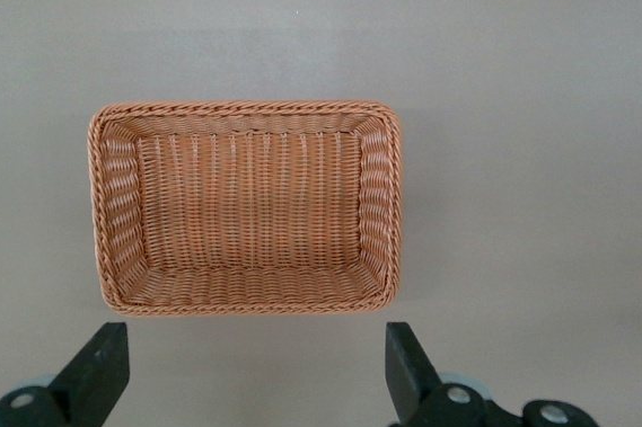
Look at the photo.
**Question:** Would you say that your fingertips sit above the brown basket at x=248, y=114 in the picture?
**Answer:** No.

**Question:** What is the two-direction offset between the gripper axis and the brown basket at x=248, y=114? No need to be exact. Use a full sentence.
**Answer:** In the end effector's frame, pointing the fingers straight at the brown basket at x=248, y=114 calls for a shift of 0.03 m to the left and 0.09 m up.

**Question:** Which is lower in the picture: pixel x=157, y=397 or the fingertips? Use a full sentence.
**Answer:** In the picture, pixel x=157, y=397 appears lower than the fingertips.

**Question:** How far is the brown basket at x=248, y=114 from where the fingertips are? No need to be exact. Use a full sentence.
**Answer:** The brown basket is located 0.33 m from the end effector's fingertips.

